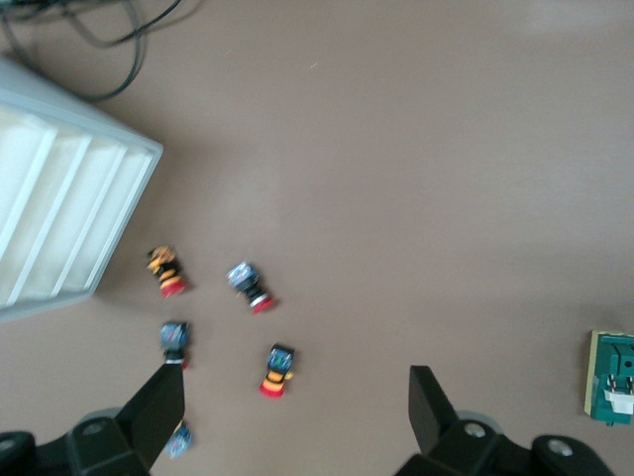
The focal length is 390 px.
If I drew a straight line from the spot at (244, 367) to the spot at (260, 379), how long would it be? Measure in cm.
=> 3.2cm.
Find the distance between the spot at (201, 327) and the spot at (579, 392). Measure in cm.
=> 58.2cm.
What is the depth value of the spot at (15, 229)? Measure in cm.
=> 44.1cm.
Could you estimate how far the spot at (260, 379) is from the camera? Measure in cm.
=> 62.2cm.
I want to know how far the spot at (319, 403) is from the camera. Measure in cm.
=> 61.0cm.
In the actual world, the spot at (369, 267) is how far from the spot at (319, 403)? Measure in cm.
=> 23.2cm.
